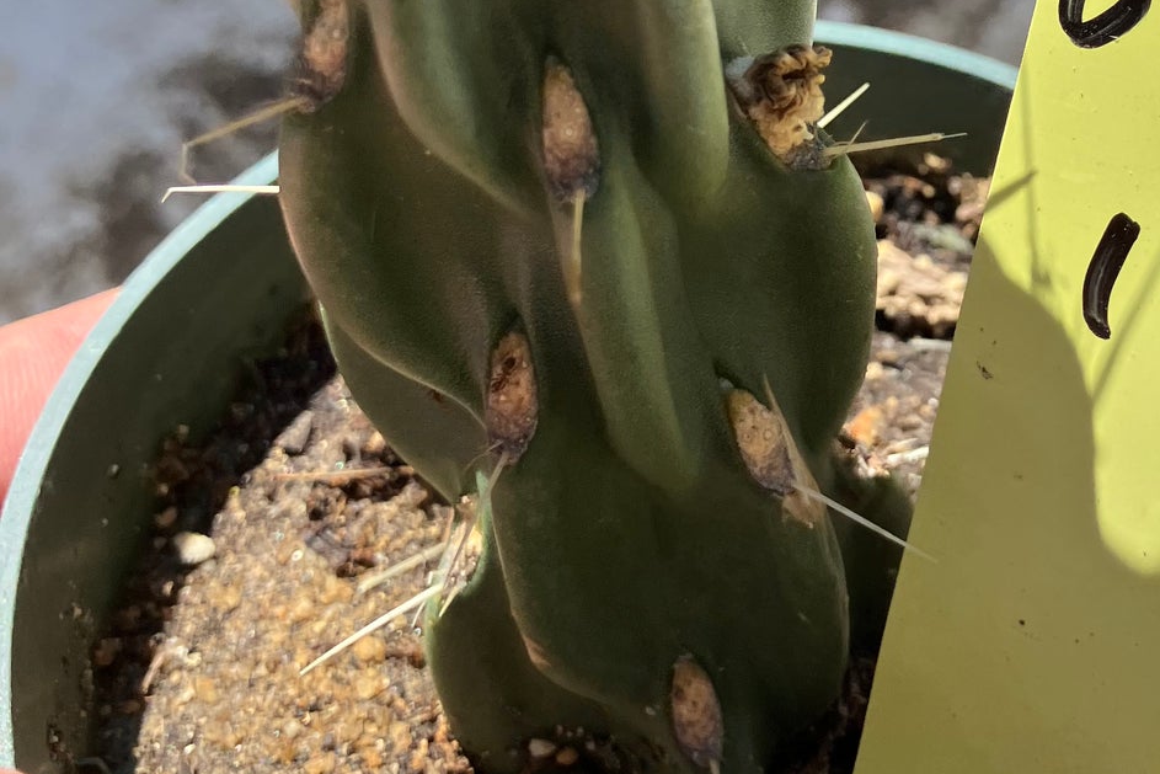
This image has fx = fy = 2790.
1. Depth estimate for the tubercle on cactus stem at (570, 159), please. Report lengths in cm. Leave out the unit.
20.2
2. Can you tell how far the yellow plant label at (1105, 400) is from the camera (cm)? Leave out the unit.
23.2
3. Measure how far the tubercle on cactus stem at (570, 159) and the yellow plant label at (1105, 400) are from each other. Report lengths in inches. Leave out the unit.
2.2
